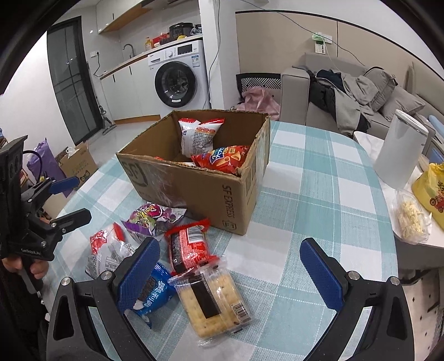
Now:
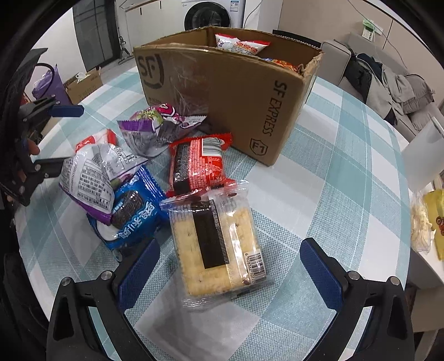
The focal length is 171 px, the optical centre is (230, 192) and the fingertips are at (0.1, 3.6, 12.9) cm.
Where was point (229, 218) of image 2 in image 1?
[215, 284]
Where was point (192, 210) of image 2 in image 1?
[189, 283]
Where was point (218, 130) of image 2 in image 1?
[198, 217]
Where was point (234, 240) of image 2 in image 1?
[221, 298]
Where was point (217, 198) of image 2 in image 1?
[205, 271]
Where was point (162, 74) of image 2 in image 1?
[144, 178]
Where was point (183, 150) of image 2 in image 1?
[175, 240]
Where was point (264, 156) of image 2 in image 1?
[236, 230]
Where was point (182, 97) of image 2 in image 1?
[164, 195]
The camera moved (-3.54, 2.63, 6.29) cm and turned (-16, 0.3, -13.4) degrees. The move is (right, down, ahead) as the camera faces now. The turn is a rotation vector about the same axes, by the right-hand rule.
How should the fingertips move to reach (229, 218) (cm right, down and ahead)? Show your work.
In image 1: (215, 284)
Lens distortion: too large to triangulate
Depth ≈ 13.7 cm
Right of the camera = (x − centre x) × depth / focal length = (229 − 230) × 13.7 / 171 = -0.1 cm
Down from the camera = (y − centre y) × depth / focal length = (218 − 192) × 13.7 / 171 = 2.1 cm
Offset = (right, down, depth) − fingertips = (-0.1, 2.1, 13.7) − (0.1, 3.6, 12.9) = (-0.2, -1.5, 0.8) cm
Between the fingers? maybe
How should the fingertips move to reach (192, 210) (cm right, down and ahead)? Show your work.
In image 1: (189, 283)
Lens distortion: too large to triangulate
Depth ≈ 13.6 cm
Right of the camera = (x − centre x) × depth / focal length = (192 − 230) × 13.6 / 171 = -3.0 cm
Down from the camera = (y − centre y) × depth / focal length = (210 − 192) × 13.6 / 171 = 1.4 cm
Offset = (right, down, depth) − fingertips = (-3.0, 1.4, 13.6) − (0.1, 3.6, 12.9) = (-3.1, -2.2, 0.7) cm
Between the fingers? no
